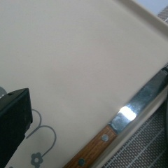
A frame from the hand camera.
Tell me if point column 74, row 54 is beyond 80 mm from the camera. (yes/no)
Answer:
yes
Find the depth of point column 163, row 90.
Answer:
143 mm
Please compute the straight-line distance between point column 105, row 138 and point column 163, row 90.
Answer:
72 mm
Which lies at a shorter distance from the camera: point column 105, row 138 or point column 54, row 32?
Answer:
point column 105, row 138
In this picture, how far from the camera is point column 127, row 121?
Answer:
138 mm
